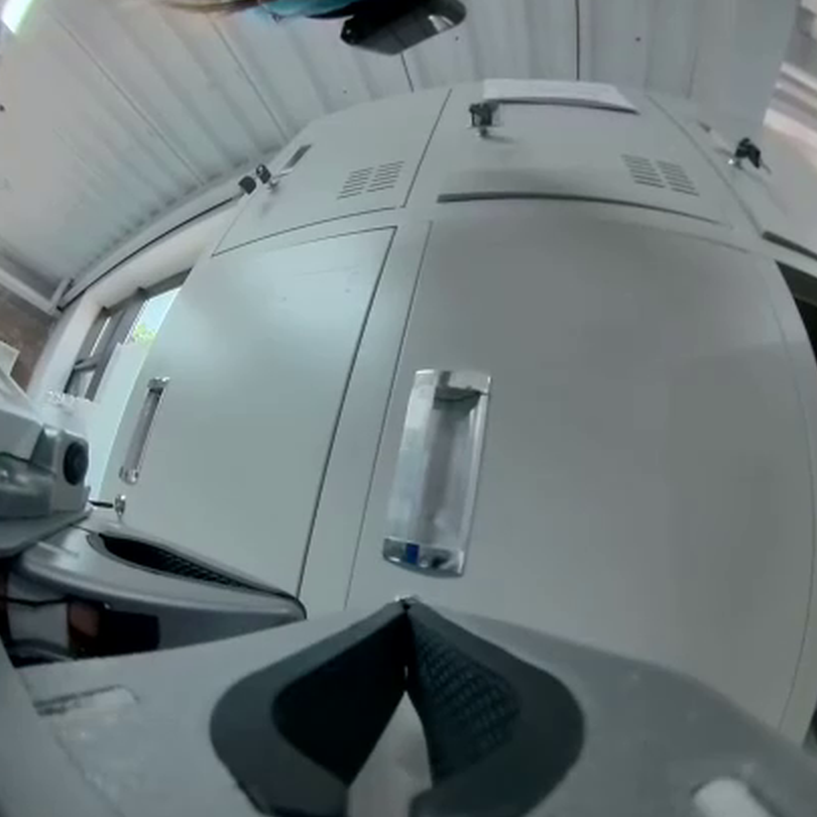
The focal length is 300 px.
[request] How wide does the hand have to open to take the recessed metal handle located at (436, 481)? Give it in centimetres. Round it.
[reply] about 4 cm
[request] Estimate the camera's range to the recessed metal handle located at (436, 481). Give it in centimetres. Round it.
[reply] about 16 cm
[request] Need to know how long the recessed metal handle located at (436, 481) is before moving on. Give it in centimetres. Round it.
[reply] about 11 cm
